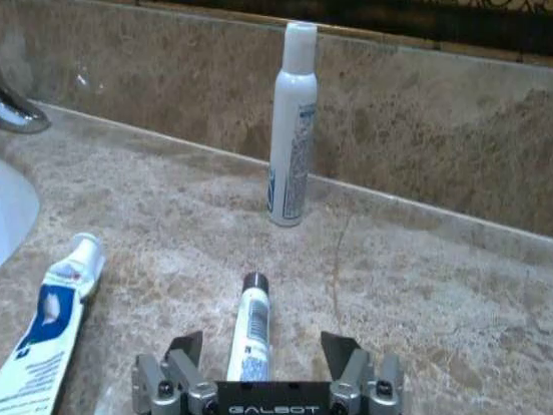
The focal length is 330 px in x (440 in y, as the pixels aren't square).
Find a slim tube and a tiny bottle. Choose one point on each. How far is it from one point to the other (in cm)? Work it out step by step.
Slim tube: pixel (250, 328), depth ~ 21.9 cm
Tiny bottle: pixel (291, 125), depth ~ 28.6 cm
Offset in the image plane ~ 12.5 cm
Depth offset = 28.6 - 21.9 = 6.7 cm
Total distance = sqrt(offset in the image plane**2 + depth offset**2) = sqrt(12.5**2 + 6.7**2) = 14.2 cm
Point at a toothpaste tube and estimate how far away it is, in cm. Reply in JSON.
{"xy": [28, 369], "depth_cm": 18.9}
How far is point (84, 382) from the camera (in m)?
0.21
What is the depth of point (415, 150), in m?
0.35
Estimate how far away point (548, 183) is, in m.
0.31
